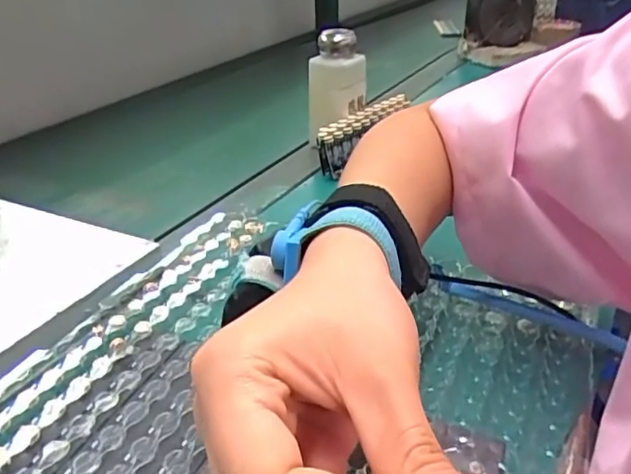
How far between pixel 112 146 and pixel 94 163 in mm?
43

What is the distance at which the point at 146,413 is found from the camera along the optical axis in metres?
0.31

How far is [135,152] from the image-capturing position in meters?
0.89

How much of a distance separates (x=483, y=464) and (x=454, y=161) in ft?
0.54

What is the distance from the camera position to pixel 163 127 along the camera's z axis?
0.97m

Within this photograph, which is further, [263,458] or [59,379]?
[59,379]

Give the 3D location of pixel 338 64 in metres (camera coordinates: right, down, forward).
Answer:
(0.025, -0.188, 0.616)

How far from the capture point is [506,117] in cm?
29.6

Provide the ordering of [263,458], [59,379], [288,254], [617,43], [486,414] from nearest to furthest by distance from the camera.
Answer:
[263,458] < [288,254] < [617,43] < [486,414] < [59,379]

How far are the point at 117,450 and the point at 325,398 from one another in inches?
6.89

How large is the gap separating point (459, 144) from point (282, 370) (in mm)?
214

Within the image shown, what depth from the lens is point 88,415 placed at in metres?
0.31

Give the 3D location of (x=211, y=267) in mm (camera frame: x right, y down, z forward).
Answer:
(-78, 23, 431)

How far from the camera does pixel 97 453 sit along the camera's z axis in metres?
0.29

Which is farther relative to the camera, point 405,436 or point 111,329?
point 111,329

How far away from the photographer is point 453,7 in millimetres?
1743

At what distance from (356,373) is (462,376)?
18.5 cm

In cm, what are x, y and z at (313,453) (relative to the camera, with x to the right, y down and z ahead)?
(-0.1, 6.5, 17.4)

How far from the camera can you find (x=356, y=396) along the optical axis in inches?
6.22

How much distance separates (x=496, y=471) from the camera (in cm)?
27.6

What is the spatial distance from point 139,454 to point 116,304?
132 millimetres

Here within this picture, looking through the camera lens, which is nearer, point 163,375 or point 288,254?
point 288,254

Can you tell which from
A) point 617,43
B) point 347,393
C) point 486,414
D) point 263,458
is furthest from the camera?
point 486,414
